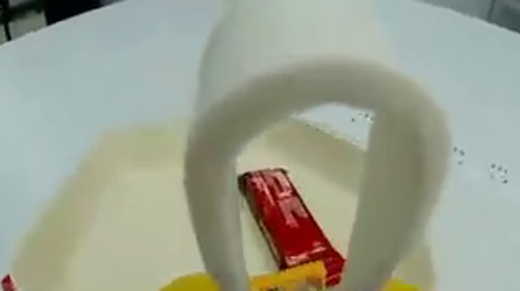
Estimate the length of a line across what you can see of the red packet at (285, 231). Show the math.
Real size: about 3.0 cm
Edge pixels: (266, 244), (312, 214)
Apparent size = sqrt((312 - 266)^2 + (244 - 214)^2) = 55 px
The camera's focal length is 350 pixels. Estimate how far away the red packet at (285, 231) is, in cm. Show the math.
Depth = focal length * real size / apparent size = 350 * 3.0 / 55 = 19.1 cm
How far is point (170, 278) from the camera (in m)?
0.15
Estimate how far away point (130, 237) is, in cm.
17.2
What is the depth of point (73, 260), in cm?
14.8
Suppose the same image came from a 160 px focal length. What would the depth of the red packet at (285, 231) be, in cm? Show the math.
Depth = focal length * real size / apparent size = 160 * 3.0 / 55 = 8.7 cm
